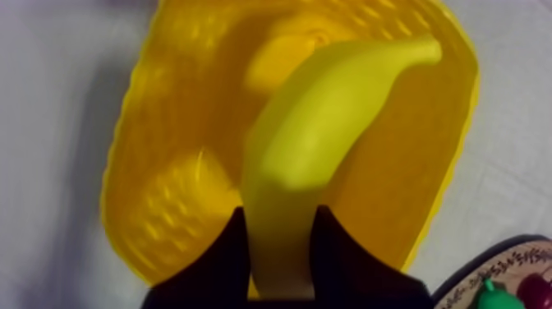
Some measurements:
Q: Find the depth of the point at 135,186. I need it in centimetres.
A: 19.6 centimetres
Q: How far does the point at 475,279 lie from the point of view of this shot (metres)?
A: 0.292 metres
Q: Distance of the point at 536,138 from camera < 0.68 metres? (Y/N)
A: Y
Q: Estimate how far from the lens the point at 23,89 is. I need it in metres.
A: 0.271 metres
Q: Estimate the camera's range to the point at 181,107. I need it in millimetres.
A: 221 millimetres
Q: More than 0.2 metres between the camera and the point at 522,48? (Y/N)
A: Y
